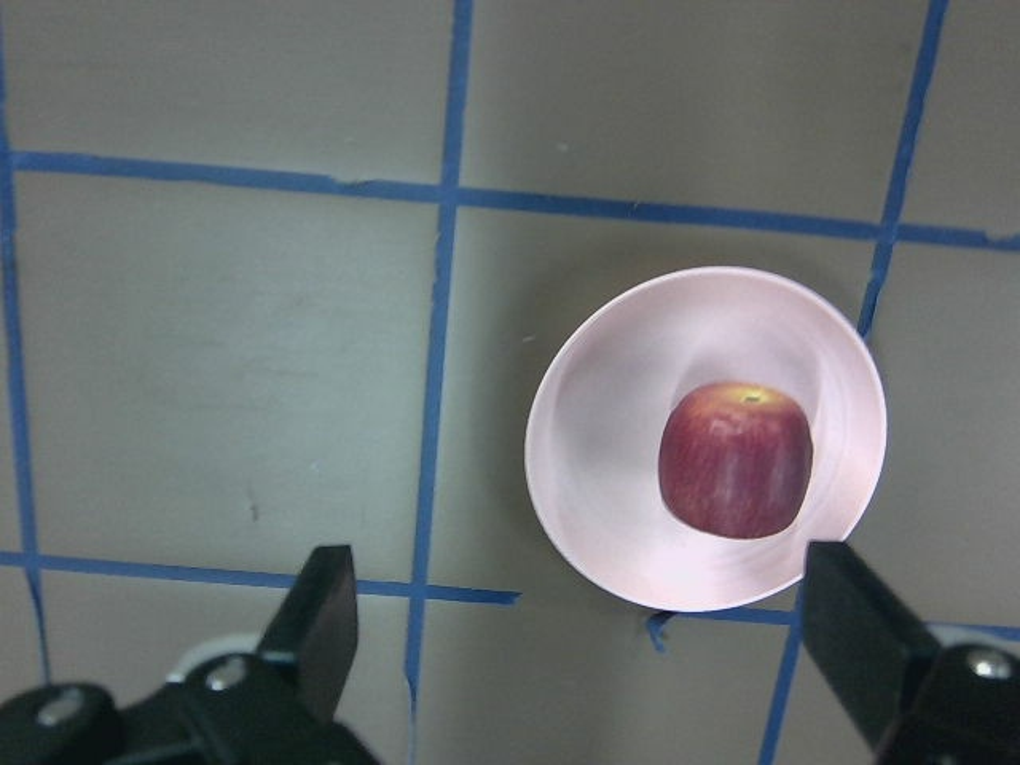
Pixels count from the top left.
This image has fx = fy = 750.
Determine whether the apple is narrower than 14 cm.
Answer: Yes
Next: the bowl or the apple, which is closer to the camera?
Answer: apple
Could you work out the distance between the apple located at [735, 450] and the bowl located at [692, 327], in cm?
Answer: 8.6
